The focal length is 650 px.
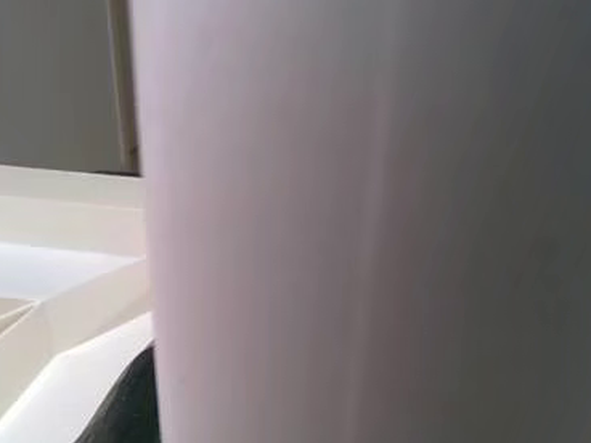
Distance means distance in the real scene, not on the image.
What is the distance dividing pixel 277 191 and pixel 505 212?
17 mm

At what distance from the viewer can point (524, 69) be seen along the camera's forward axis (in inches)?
1.72

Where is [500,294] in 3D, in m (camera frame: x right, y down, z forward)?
(0.015, 0.005, 0.048)

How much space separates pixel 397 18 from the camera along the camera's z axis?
4.4 cm

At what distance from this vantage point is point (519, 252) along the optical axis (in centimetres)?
4.7

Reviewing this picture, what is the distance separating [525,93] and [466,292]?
1.5 centimetres

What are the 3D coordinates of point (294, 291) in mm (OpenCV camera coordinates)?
(0, 6, 51)

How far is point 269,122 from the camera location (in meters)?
0.049

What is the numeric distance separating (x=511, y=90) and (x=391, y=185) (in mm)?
10

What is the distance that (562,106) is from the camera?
0.145 feet

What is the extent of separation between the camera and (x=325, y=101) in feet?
0.154

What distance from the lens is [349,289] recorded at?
0.163 ft

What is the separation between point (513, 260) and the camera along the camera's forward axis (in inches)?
1.86

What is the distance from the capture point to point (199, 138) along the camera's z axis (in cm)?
5.3

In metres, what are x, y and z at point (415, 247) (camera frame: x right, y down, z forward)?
(0.009, 0.002, 0.048)
